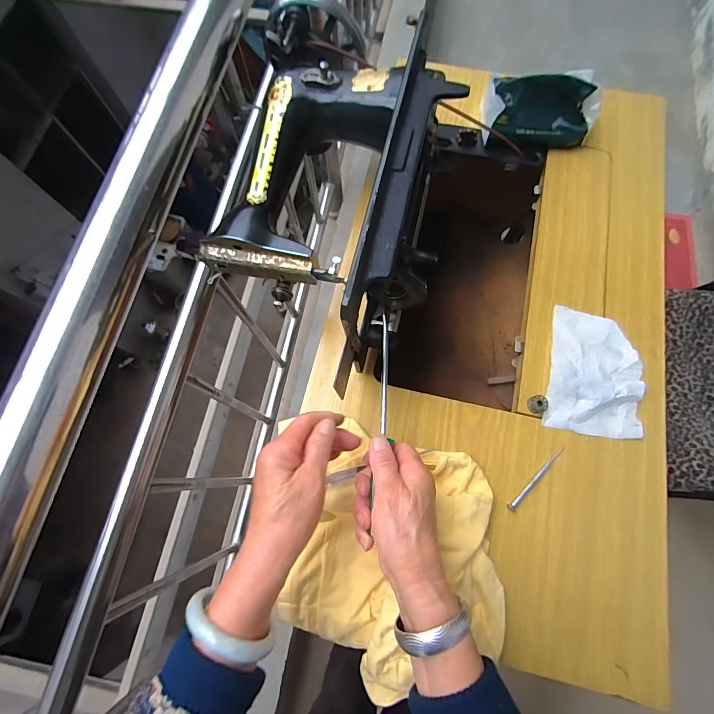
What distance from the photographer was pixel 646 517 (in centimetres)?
41.3

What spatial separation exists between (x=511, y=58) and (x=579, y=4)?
0.49 m

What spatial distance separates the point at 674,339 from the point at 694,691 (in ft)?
3.28

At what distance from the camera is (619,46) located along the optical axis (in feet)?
5.23

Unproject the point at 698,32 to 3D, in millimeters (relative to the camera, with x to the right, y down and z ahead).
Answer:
(1367, -1296, 1506)

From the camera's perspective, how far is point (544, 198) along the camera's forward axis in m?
0.55

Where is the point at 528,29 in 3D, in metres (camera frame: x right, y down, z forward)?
(0.709, -1.357, 1.560)

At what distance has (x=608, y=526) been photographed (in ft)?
1.35

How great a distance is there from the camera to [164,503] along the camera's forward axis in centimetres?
84.6

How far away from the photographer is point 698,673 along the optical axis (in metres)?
1.02

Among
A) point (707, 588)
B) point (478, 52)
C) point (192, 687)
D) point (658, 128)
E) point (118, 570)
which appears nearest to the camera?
point (192, 687)

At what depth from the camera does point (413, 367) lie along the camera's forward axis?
0.70 meters

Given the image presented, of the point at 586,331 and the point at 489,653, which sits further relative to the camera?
the point at 586,331

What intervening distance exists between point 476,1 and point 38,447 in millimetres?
2209

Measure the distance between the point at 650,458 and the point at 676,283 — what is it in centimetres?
127.3

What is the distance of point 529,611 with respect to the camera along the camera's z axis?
0.39 meters

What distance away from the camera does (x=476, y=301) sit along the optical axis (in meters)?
0.71

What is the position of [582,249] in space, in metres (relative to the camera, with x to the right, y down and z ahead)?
(0.312, -0.149, 0.520)

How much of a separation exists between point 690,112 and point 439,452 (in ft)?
6.22

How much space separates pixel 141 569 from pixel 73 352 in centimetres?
69.7

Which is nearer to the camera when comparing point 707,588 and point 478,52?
point 707,588

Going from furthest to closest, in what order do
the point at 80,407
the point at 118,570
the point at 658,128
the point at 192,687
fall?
the point at 658,128 > the point at 118,570 > the point at 80,407 > the point at 192,687

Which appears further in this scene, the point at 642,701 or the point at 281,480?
the point at 642,701
